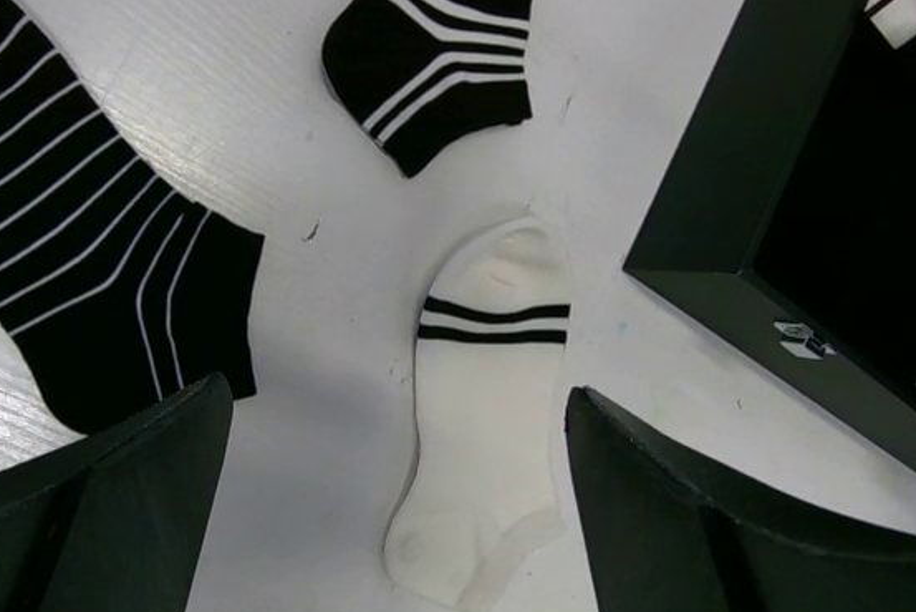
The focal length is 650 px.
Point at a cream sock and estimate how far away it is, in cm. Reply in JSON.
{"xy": [486, 417], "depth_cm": 31.7}
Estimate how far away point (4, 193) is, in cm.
23.0
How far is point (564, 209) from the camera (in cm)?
32.7
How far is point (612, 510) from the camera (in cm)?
11.4
